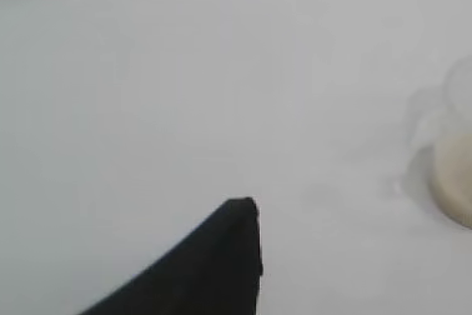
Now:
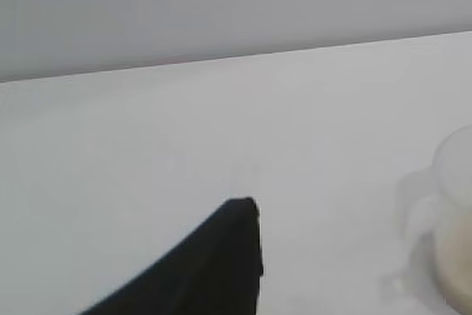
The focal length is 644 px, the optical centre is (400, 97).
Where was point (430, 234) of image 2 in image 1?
[430, 147]
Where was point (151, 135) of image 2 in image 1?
[180, 26]
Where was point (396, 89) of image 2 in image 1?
[410, 14]
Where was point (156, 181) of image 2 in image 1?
[185, 69]
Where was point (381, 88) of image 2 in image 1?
[396, 11]
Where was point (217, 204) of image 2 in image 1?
[240, 97]
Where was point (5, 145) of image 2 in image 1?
[43, 16]
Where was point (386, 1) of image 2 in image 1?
out of view
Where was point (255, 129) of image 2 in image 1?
[277, 33]
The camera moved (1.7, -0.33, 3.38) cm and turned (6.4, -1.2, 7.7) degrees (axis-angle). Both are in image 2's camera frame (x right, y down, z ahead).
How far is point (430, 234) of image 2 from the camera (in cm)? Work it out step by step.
Same point in image 1: (430, 147)
Lens distortion: small
Corrected for the turn = (430, 147) rotated by (-6.4, 1.2, -7.7) degrees = (455, 215)
Shift in x = 455 - 430 = 25 px
Pixels from centre = 455 - 400 = 55 px
Depth = (focal length × move right - pixels from centre × move ahead) / shift = (644 × 1.7 - 55 × 3.38) / 25 = (1094.8 - 185.9) / 25 = 908.9 / 25 = 36.4 cm
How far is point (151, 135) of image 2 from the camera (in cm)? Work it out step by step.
Same point in image 1: (180, 26)
Lens distortion: small
Corrected for the turn = (180, 26) rotated by (-6.4, 1.2, -7.7) degrees = (193, 127)
Shift in x = 193 - 151 = 42 px
Pixels from centre = 193 - 400 = -207 px
Depth = (focal length × move right - pixels from centre × move ahead) / shift = (644 × 1.7 - (-207) × 3.38) / 42 = (1094.8 - (-699.66)) / 42 = 1794.46 / 42 = 42.7 cm
